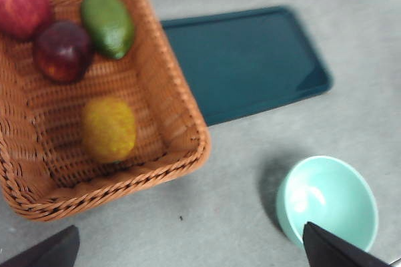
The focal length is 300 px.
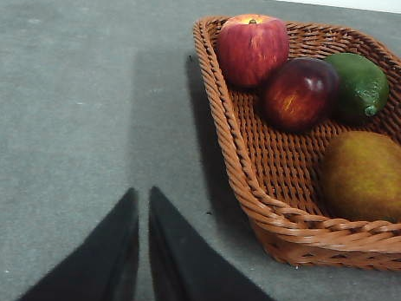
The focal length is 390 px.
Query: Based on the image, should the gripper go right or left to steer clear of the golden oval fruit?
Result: left
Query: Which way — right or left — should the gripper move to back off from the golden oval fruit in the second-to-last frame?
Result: right
